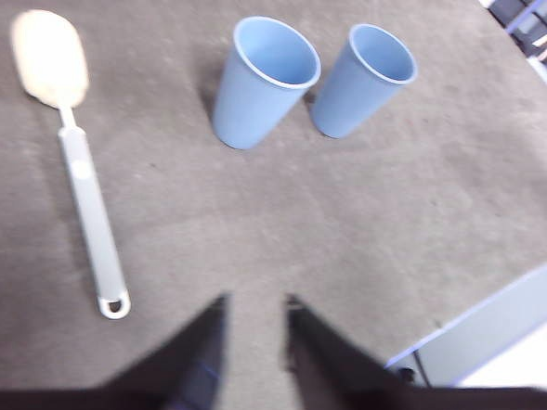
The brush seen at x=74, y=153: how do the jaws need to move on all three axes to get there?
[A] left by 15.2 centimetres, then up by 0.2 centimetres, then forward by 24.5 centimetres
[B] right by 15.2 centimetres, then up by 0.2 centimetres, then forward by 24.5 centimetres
A
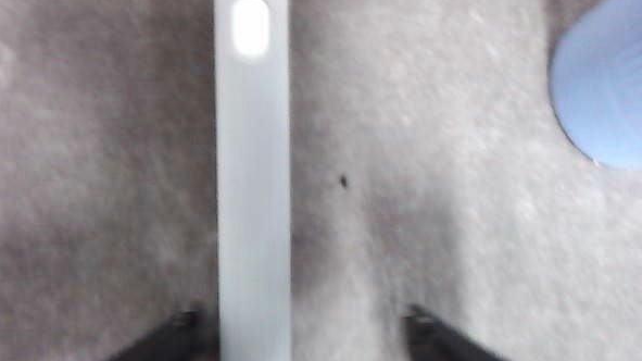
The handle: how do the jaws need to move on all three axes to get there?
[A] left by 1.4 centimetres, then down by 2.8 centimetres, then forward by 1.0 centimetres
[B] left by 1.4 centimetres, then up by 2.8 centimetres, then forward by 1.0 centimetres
B
